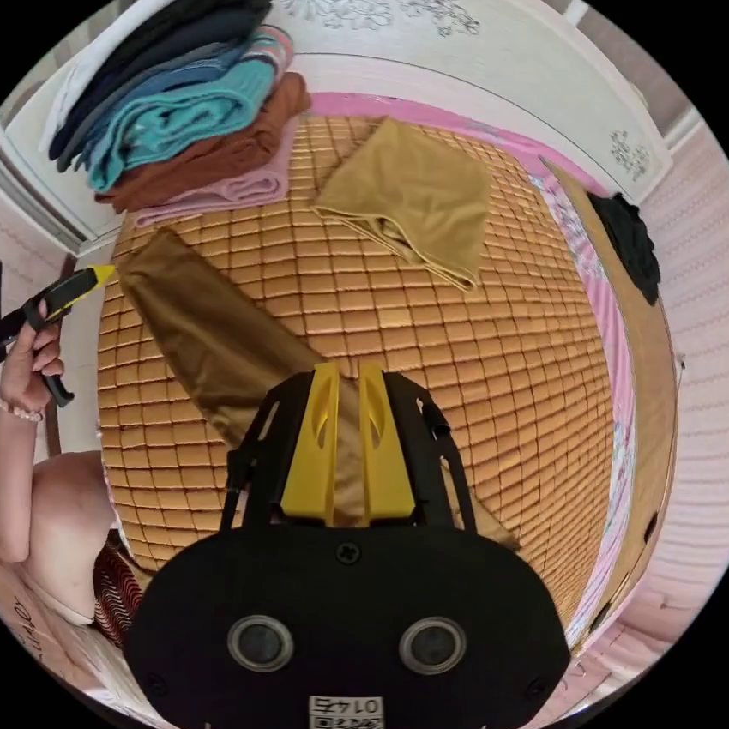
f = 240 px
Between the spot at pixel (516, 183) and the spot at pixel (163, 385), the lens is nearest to the spot at pixel (163, 385).
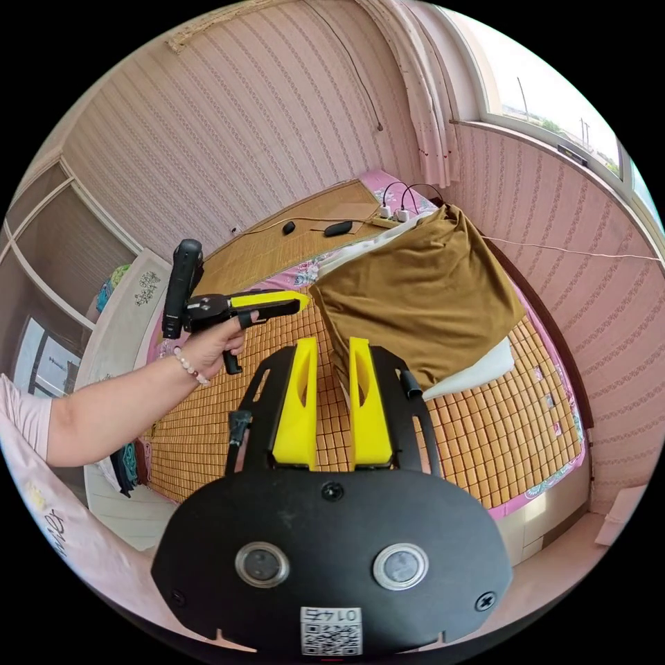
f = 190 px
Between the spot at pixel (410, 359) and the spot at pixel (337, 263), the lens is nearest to the spot at pixel (410, 359).
